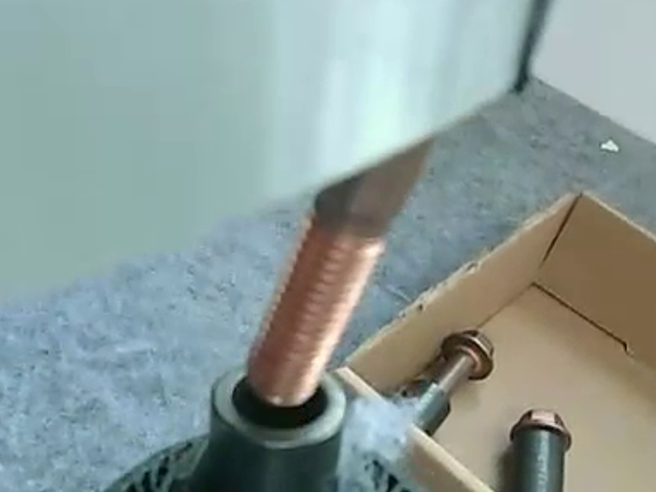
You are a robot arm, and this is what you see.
point [297, 377] observed depth (cm)	10.1
distance point [297, 377] to the cardboard box at pixel [641, 282] (cm)	24.3
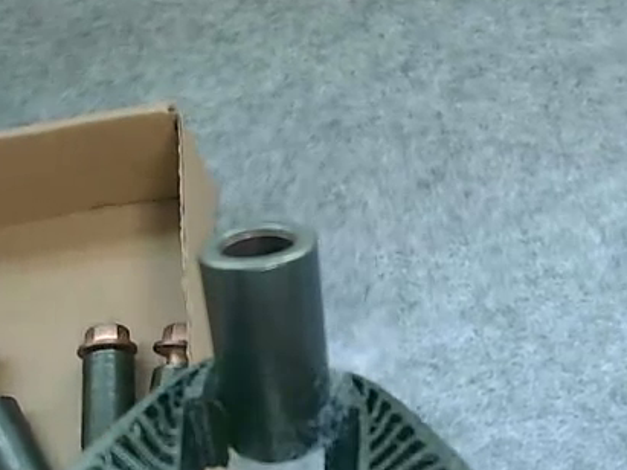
the dark sleeve at pixel [266, 321] observed depth (cm)	10.0
distance point [77, 63] to the dark sleeve at pixel [266, 321] (cm)	26.7
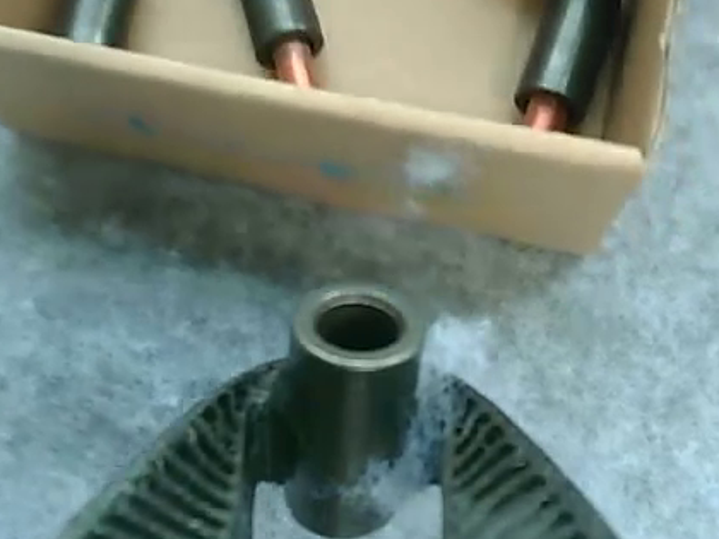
the black sleeve at pixel [353, 397] observed depth (cm)	10.5
distance point [654, 409] to the black sleeve at pixel [353, 397] (cm)	9.3
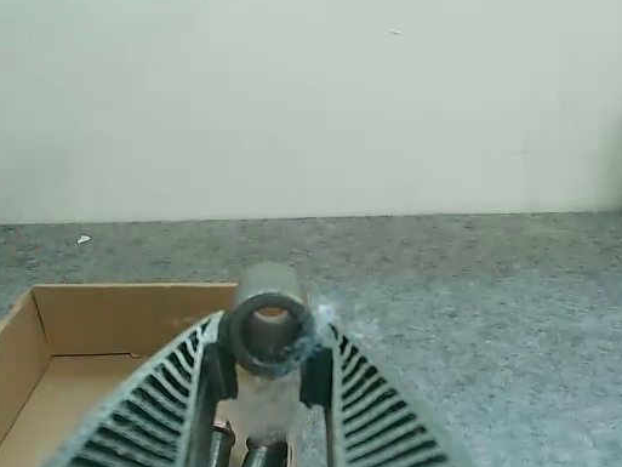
point [432, 461] observed depth (cm)	8.4
distance point [98, 1] to point [187, 96] (cm)	8.8
